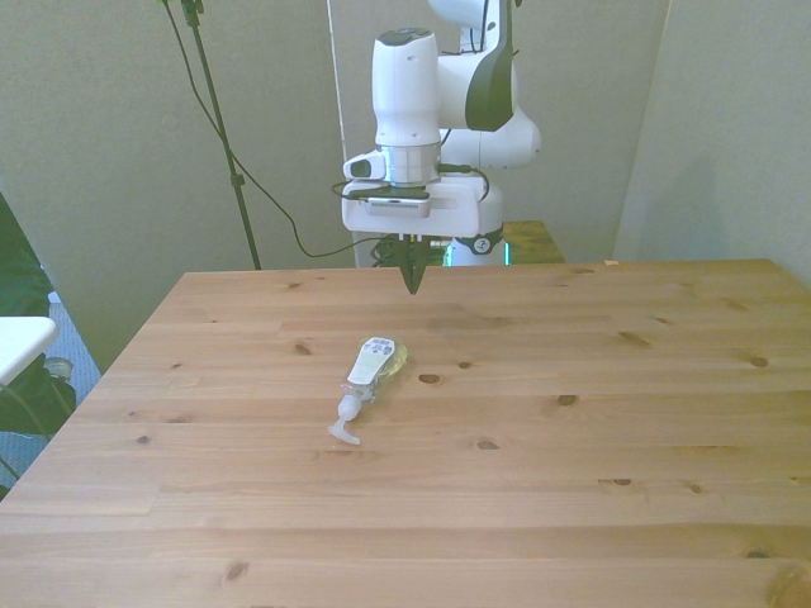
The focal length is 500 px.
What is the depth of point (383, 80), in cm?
59.3
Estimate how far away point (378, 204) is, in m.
0.692
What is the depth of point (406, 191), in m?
0.657
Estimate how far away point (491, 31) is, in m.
0.683
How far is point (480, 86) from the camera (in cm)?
63.4
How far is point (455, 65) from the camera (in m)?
0.649
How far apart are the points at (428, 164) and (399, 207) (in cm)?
7.6
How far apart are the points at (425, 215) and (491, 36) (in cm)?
26.1
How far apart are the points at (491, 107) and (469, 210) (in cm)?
13.4
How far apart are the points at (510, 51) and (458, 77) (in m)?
0.084
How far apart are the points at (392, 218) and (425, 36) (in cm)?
22.8
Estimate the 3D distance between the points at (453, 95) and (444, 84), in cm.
1.9
